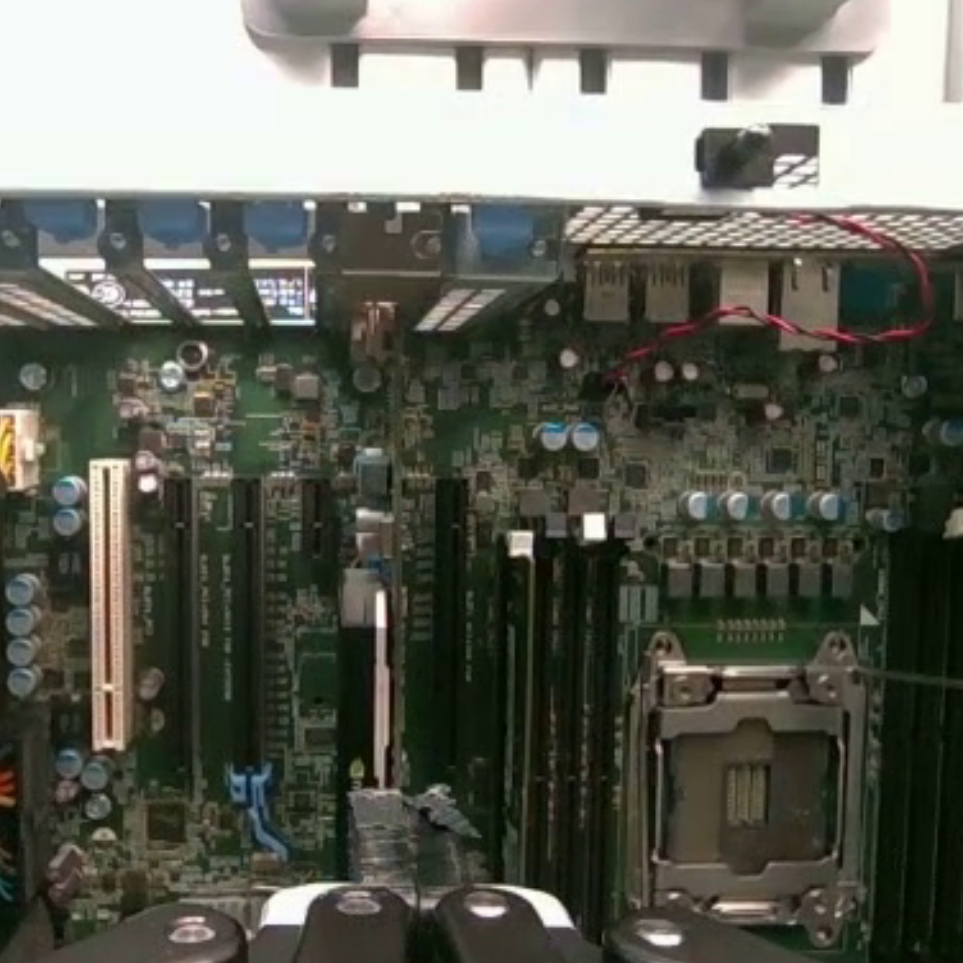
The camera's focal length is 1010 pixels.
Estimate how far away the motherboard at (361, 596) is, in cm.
31.2
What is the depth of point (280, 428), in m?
0.306
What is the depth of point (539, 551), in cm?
30.1
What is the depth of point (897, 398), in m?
0.313
